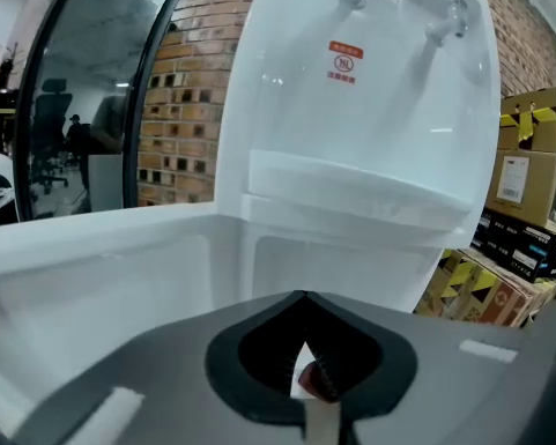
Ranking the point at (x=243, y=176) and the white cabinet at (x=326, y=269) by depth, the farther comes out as the white cabinet at (x=326, y=269).
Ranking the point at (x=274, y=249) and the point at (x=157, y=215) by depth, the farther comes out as the point at (x=274, y=249).
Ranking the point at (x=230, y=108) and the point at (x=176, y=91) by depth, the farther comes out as the point at (x=176, y=91).
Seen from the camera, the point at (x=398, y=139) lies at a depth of 138 millimetres.
